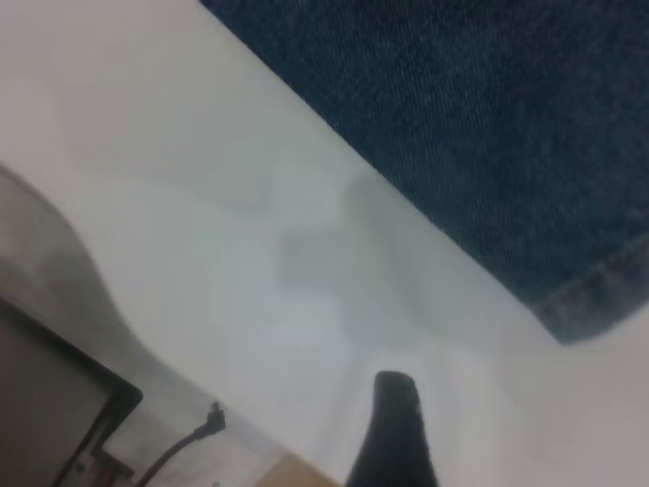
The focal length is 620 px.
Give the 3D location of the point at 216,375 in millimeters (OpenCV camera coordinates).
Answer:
(-35, 44, 214)

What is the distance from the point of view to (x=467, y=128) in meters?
0.17

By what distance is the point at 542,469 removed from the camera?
22.2 centimetres

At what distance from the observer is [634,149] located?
17.3 centimetres

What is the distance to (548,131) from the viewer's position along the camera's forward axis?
6.79 inches

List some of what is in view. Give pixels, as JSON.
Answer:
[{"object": "loose wire", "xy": [181, 445]}, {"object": "dark box", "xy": [50, 425]}]

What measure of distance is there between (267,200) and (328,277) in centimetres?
3.2

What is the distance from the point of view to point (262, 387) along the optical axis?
215 mm

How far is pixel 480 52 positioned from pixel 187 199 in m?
0.09

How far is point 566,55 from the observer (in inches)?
6.44

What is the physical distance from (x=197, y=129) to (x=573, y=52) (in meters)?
0.10

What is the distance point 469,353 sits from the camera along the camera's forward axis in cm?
20.4

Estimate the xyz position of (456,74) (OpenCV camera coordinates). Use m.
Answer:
(0.037, -0.047, 0.168)

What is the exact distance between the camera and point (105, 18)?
168 mm

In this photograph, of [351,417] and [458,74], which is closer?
[458,74]

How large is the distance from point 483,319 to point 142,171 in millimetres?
115
